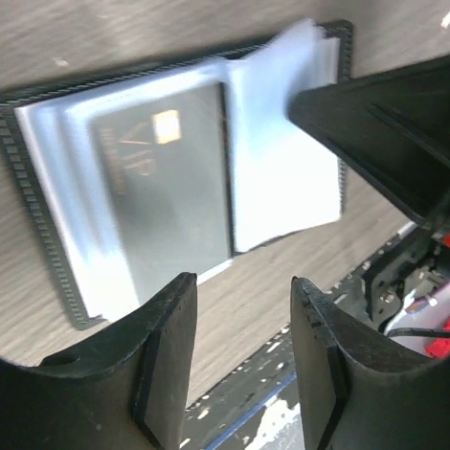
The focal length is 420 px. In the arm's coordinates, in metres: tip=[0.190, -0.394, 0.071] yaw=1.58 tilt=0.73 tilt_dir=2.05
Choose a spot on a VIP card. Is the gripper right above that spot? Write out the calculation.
VIP card: pixel (165, 182)
Where the gripper would land: (181, 232)
Gap right in the picture ≈ -0.006 m
Gap up in the picture ≈ 0.025 m
Picture right, in the arm's axes = (cos(yaw), sin(yaw)) = (cos(1.58), sin(1.58)) = (-0.009, 1.000)
Picture up, in the arm's axes = (-sin(yaw), cos(yaw)) = (-1.000, -0.009)
Move = gap right × picture right + gap up × picture up = -0.006 × (-0.009, 1.000) + 0.025 × (-1.000, -0.009) = (-0.025, -0.006) m
Target = tip + move = (0.190, -0.394) + (-0.025, -0.006) = (0.165, -0.400) m
Length of the move = √((-0.025)² + (-0.006)²) = 0.026 m
Lined up (within 0.02 m)? 0.026 ≥ 0.02, so no
